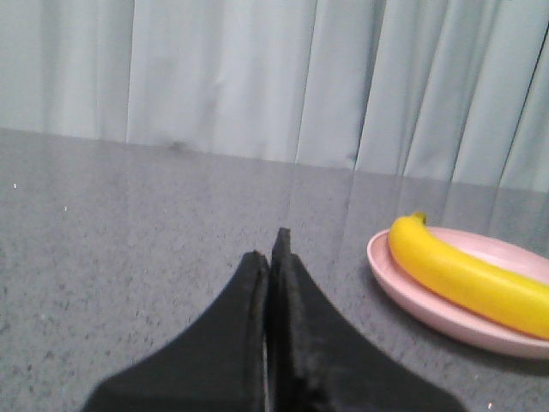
- the point at (x=358, y=374) z-depth: 0.063 m
- depth to the point at (x=61, y=376): 0.237 m
- the point at (x=59, y=277) depth (from camera): 0.332 m
- the point at (x=303, y=385) or the point at (x=390, y=78) in front: the point at (x=303, y=385)
